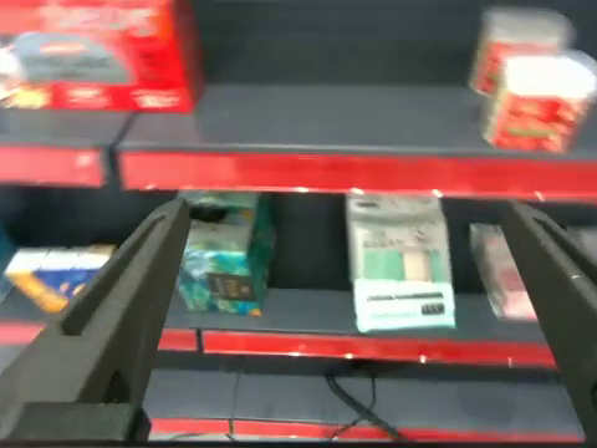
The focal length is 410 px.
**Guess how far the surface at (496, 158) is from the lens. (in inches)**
15.7 inches

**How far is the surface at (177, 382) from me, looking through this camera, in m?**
0.999 meters

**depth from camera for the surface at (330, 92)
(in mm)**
494 millimeters

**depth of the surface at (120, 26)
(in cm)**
40.8 centimeters

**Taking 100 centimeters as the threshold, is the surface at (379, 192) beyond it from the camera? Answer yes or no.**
no

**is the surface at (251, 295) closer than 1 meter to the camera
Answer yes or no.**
yes

